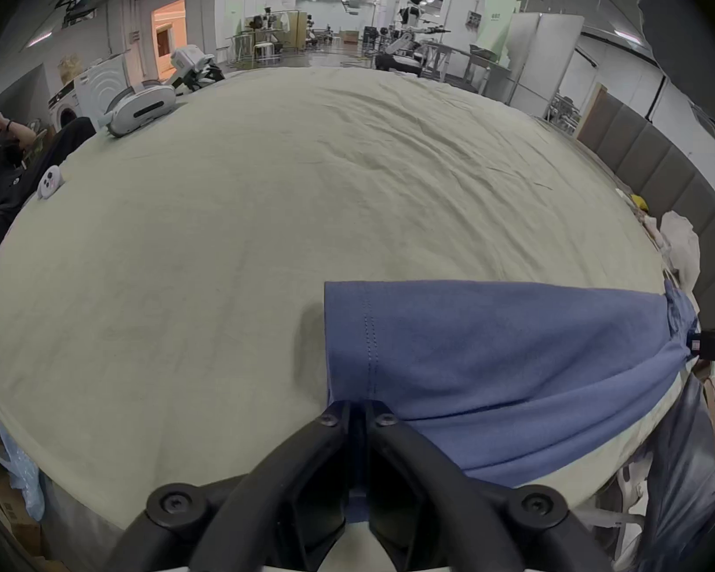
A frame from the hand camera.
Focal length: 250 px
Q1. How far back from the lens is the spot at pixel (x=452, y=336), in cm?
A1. 10.9 centimeters.

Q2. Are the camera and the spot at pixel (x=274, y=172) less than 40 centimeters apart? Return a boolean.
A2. True

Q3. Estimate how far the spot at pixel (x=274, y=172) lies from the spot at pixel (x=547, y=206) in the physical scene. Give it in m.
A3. 0.340 meters.

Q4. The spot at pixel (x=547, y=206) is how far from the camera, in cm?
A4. 26.4 centimeters.

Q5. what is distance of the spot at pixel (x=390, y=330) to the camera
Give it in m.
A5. 0.106 meters.

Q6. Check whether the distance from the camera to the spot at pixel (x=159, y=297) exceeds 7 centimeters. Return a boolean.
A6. True

